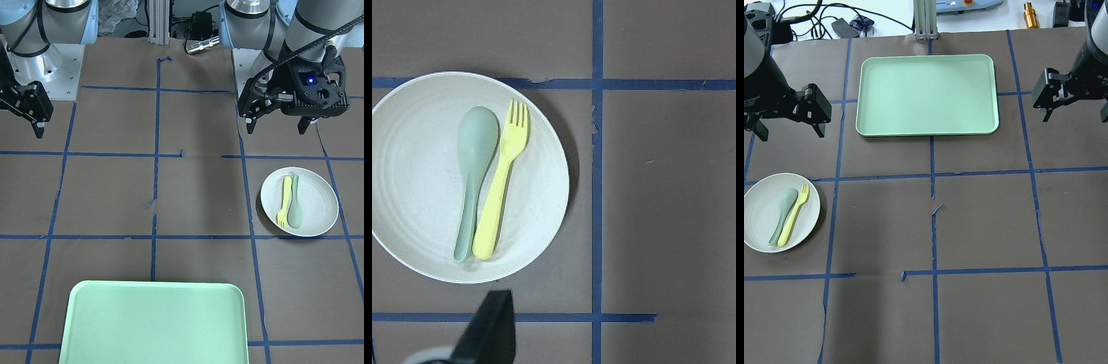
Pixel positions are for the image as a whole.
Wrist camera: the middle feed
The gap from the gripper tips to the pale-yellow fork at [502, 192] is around 12.7in.
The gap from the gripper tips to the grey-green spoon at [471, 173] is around 13.1in.
